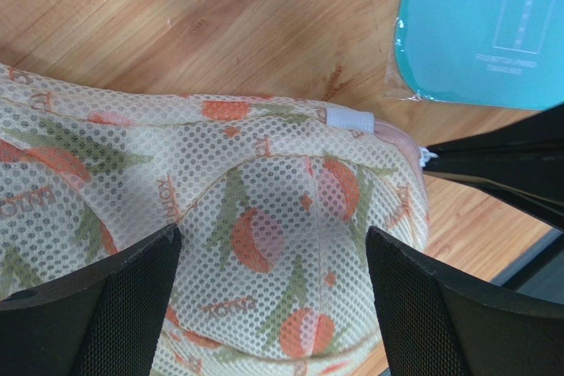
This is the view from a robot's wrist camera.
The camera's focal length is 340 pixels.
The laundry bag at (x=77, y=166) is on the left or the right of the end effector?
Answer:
left
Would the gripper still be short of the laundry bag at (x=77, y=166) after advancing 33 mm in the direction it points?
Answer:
nope
